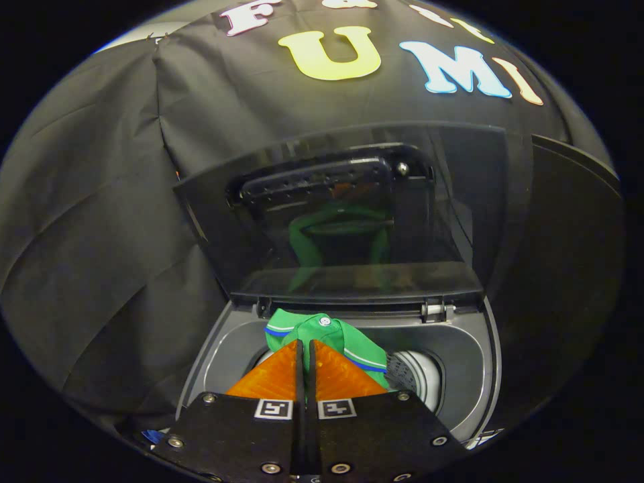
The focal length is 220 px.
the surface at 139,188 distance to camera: 0.472 m.
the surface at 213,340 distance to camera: 0.265 m.
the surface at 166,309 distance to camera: 0.541 m.
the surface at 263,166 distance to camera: 0.197 m.
